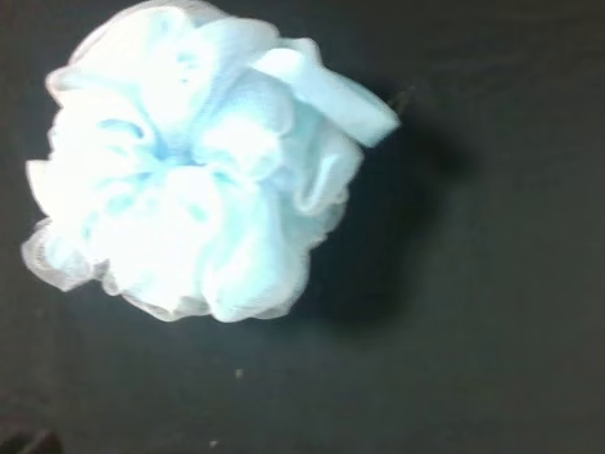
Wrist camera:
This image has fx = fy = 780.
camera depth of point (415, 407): 40 centimeters
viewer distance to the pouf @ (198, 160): 33 centimeters
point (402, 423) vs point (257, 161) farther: point (402, 423)
